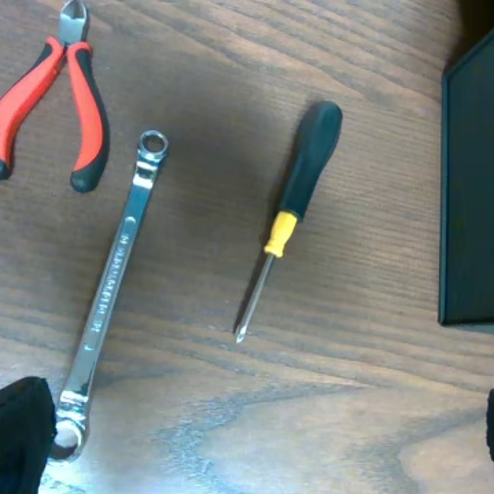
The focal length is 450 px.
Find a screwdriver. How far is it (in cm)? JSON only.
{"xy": [319, 131], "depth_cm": 25.8}
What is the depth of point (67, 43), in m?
0.237
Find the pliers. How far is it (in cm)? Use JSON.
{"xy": [17, 103], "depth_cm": 22.0}
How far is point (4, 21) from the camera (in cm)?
23.7
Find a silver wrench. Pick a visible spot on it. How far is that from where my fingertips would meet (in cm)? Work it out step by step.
Where the fingertips would meet: at (267, 405), depth ≈ 9.5 cm
Silver wrench: at (72, 410), depth ≈ 20.3 cm
Ahead = object depth − fingertip depth = 20.3 − 9.5 = 10.8 cm
Right of the fingertips ≈ -9.1 cm
Down from the fingertips ≈ 4.1 cm
Distance = √(ahead² + right² + down²) = √(10.8² + (-9.1)² + 4.1²) = 14.7 cm
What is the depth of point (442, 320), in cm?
27.1
